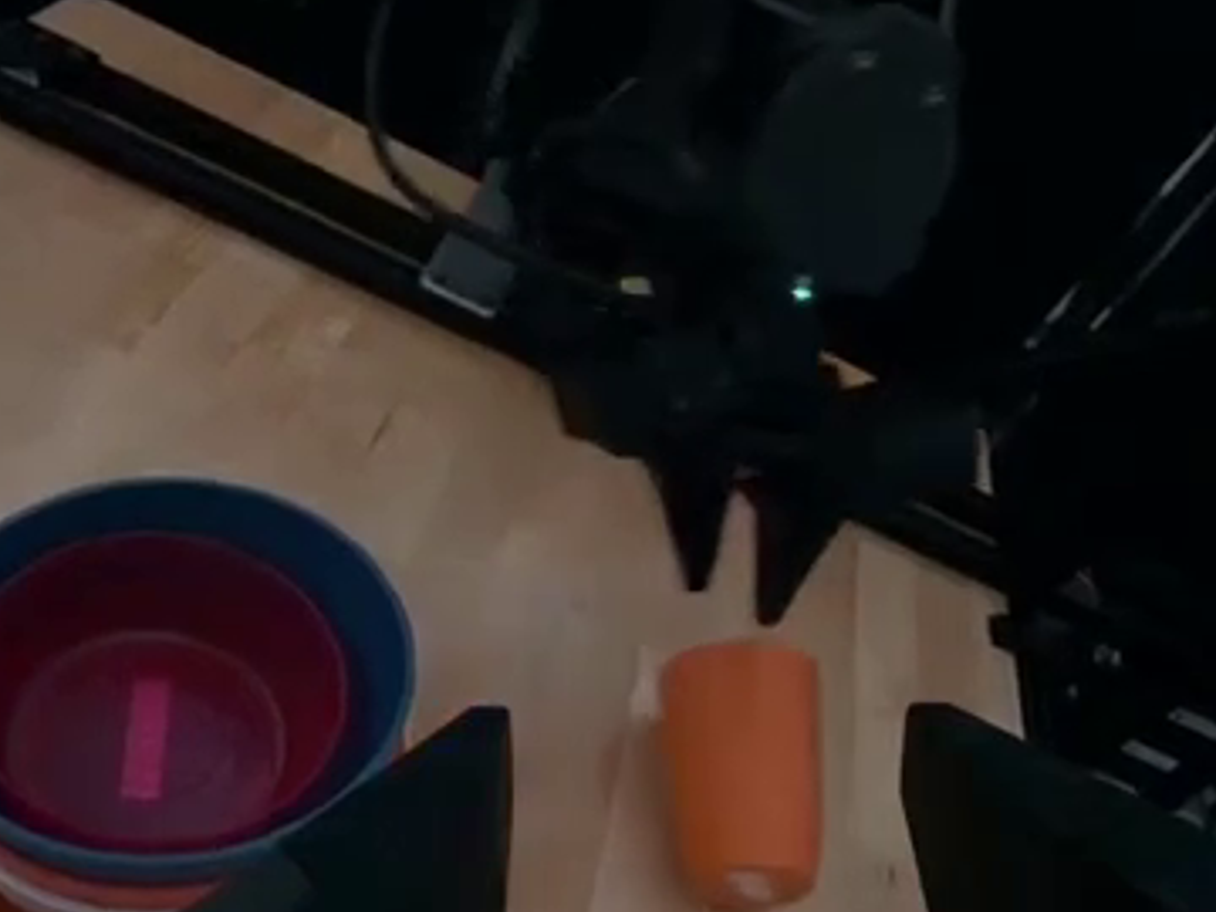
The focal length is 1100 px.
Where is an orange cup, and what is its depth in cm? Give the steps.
Location: (741, 687)
Edges: (739, 643), (739, 906)
Size in pixels = 906 - 643 = 263 px
True size ≈ 11.1 cm
Depth = focal length × true size / size in pixels = 1100 × 11.1 / 263 = 46.4 cm
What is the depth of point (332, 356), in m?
0.62
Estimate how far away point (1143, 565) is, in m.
0.75
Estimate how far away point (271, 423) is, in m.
0.56
